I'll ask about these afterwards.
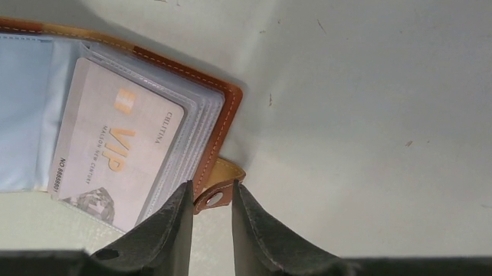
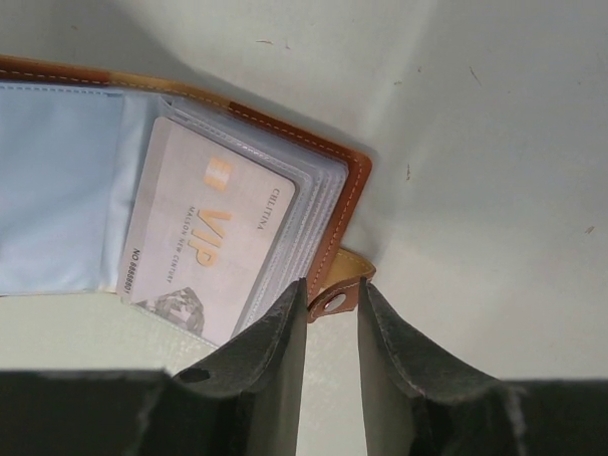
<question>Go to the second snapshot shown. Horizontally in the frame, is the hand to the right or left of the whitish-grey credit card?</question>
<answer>right</answer>
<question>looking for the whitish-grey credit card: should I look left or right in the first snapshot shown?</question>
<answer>left</answer>
